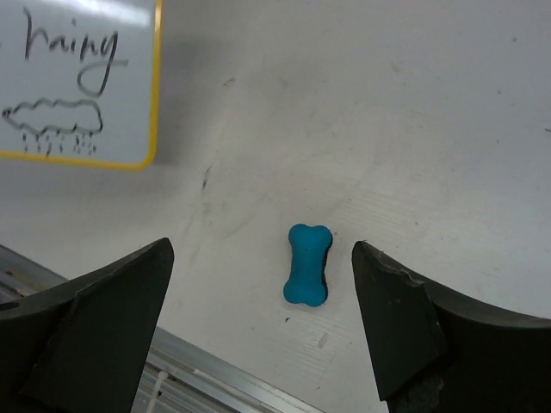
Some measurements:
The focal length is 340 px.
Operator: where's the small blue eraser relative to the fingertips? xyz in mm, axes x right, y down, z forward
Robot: (32, 51, 148)
